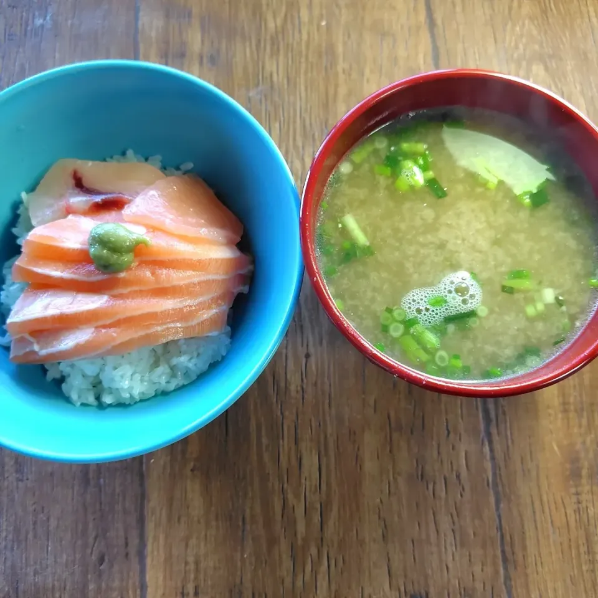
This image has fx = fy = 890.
Operator: What's the real length of the salmon sashimi slice at pixel column 106, row 306, longest dimension? (Unit: cm) Format: JSON
Robot: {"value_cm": 8.1}
